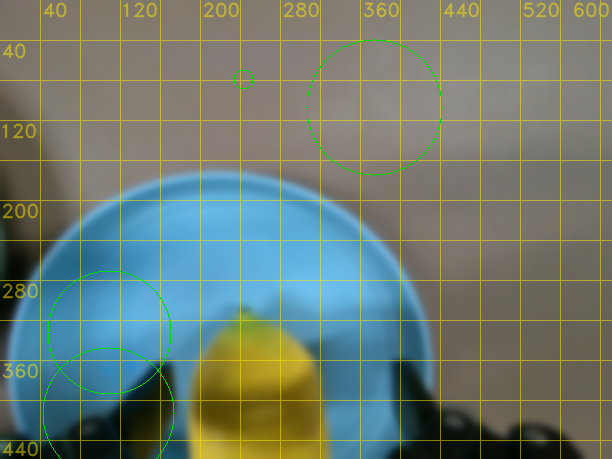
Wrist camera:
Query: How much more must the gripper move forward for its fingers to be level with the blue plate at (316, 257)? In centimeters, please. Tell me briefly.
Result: 2.6 cm from the fingertips.
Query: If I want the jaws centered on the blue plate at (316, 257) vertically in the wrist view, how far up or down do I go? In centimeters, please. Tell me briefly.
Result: 4.4 cm up relative to the gripper axis.
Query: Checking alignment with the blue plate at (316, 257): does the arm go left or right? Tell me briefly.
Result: The blue plate at (316, 257)? right.
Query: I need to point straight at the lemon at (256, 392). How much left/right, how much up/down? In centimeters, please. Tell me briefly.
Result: It needs 1.0 cm to the left and 0.1 cm down.
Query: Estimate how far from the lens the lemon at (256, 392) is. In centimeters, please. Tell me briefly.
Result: Maybe 14.4 cm.
